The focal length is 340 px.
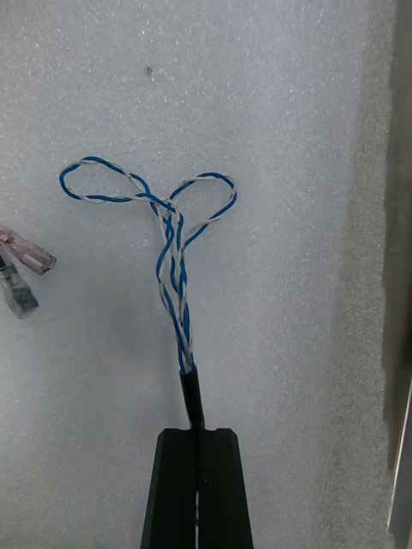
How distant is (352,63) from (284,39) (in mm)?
24

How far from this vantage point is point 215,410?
5.25 inches

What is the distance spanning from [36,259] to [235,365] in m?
0.080

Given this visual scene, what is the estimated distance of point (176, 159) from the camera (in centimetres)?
10.7

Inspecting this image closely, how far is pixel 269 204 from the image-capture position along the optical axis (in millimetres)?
115

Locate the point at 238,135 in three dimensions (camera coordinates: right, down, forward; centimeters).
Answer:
(1.3, -4.4, 10.7)

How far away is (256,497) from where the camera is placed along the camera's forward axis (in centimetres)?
14.8

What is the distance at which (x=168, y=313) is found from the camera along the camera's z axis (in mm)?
120

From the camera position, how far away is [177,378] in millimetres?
127

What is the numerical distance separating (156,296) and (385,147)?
9.4cm

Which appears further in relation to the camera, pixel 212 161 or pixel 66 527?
pixel 66 527

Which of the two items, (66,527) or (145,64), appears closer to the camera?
(145,64)

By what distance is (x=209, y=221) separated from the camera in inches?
4.45

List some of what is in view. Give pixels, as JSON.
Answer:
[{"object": "cable", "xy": [193, 395]}]

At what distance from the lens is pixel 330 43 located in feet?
0.341

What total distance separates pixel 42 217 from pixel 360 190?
0.351 feet

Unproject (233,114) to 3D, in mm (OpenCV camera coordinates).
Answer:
(11, -50, 105)

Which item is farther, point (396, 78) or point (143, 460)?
point (143, 460)
